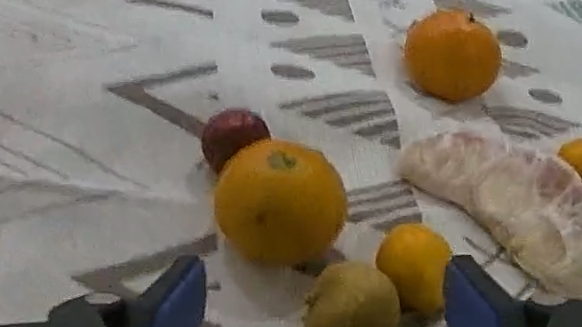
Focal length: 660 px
**Question:** camera fixed. does the small orange near (415, 266) move left or right to get centred horizontally?
**Answer:** Left

**Question:** Moving the peeled pomelo segment near (514, 208) horizontally to reach the greenish-yellow fruit near (352, 309): right or left?
**Answer:** Left

**Question:** Horizontal position check: is the peeled pomelo segment near (514, 208) right or left of the large orange near (280, 201) in the image?
**Answer:** Right

**Question:** in the photo, does the peeled pomelo segment near (514, 208) have to go down or up to get to the small orange near (415, 266)?
**Answer:** Down

**Question:** Using the small orange near (415, 266) as the anchor, which vertical direction in the image is the large orange near (280, 201)? Answer up or down.
**Answer:** Up

**Question:** Is the large orange near (280, 201) narrower than a width of 5 centimeters? True or false?
**Answer:** True

